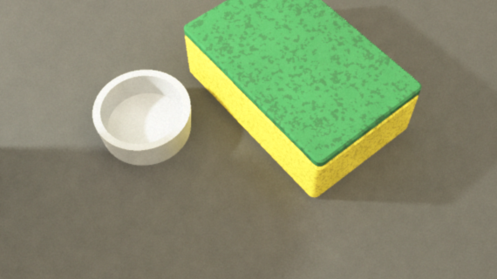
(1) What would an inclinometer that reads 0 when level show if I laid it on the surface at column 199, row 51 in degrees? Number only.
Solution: 89
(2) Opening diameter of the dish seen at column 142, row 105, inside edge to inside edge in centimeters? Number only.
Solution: 4
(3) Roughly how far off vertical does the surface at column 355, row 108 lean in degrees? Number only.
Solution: 90
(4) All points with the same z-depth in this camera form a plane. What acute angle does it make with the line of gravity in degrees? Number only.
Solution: 58
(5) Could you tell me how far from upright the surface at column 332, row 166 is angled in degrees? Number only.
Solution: 1
